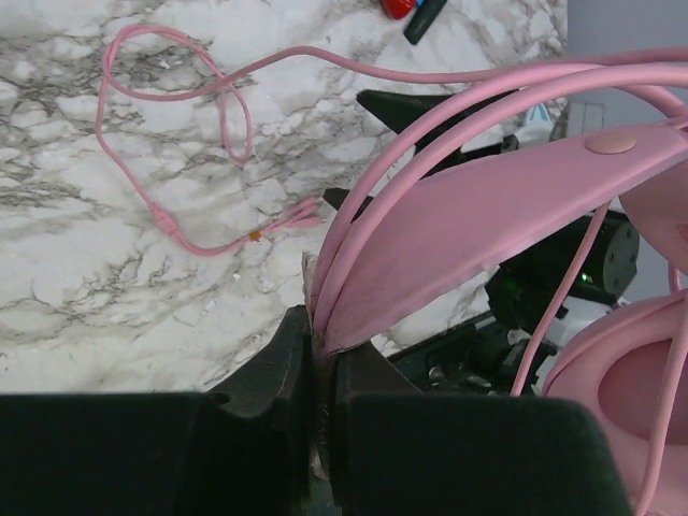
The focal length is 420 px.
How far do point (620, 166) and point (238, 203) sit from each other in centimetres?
40.1

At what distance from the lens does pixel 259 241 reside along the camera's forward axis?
0.479 metres

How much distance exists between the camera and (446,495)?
29mm

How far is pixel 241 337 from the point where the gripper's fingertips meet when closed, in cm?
36.4

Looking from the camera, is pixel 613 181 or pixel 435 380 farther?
pixel 435 380

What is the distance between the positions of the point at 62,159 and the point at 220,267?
175 millimetres

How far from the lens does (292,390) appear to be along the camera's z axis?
76mm

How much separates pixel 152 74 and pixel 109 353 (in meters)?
0.275

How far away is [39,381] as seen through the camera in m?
0.391

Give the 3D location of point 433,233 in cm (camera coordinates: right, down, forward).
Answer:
(2.3, -0.8, 11.2)

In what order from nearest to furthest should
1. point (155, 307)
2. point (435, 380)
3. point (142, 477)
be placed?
point (142, 477), point (155, 307), point (435, 380)

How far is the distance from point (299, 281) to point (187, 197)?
161mm

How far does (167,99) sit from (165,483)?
1.464 ft

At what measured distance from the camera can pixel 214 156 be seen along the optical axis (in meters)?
0.439

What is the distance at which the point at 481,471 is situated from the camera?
0.030 meters

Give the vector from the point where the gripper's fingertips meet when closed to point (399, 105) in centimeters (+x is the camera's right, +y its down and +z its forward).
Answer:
(4.8, -14.4, 18.5)

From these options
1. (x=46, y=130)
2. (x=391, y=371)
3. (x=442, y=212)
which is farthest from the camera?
(x=46, y=130)

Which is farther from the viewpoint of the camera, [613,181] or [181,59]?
[181,59]

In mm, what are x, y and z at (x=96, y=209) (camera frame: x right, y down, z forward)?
(-236, -51, 392)

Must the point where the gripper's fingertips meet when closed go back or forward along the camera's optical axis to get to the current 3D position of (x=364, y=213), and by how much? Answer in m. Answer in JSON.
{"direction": "back", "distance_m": 0.035}

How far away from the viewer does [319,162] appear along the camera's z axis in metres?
0.502

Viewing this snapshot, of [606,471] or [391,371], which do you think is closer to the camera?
[606,471]

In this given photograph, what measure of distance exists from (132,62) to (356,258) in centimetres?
38.6

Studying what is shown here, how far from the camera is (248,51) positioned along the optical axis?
43.9 cm

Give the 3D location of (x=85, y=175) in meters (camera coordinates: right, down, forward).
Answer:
(-0.241, -0.080, 0.383)

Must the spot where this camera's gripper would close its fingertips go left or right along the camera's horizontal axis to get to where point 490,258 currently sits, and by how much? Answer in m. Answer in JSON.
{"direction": "right", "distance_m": 0.041}

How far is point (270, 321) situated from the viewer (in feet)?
1.650
